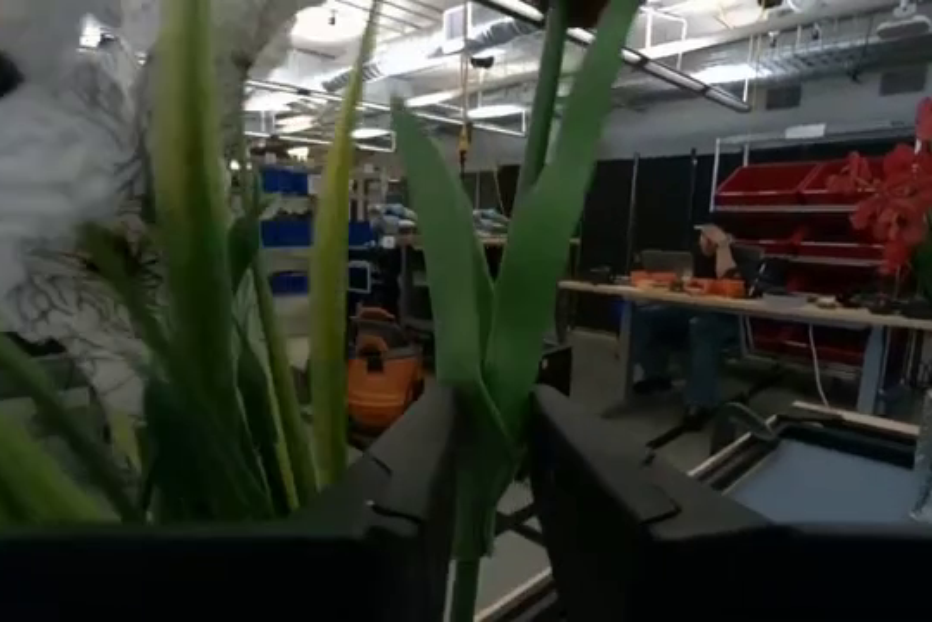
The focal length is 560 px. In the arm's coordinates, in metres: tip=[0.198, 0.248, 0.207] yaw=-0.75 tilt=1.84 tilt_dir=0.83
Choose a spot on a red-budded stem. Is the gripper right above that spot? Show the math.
Red-budded stem: at (489, 370)
Where the gripper would land: (500, 413)
Offset right in the image ≈ -0.003 m
Offset up in the image ≈ -0.007 m (as if seen from straight overhead; perspective puts the point's pixel above the landing spot)
Image right, in the arm's axes = (cos(yaw), sin(yaw)) = (cos(-0.75), sin(-0.75)) = (0.732, -0.682)
Image up, in the arm's axes = (-sin(yaw), cos(yaw)) = (0.682, 0.732)
Move = offset right * image right + offset up * image up = -0.003 * (0.732, -0.682) + (-0.007) * (0.682, 0.732) = (-0.007, -0.003) m
New position = tip + move = (0.198, 0.248) + (-0.007, -0.003) = (0.191, 0.245) m
Distance to move = sqrt((-0.007)^2 + (-0.003)^2) = 0.008 m
Lined up (within 0.02 m)? 0.008 < 0.02, so yes
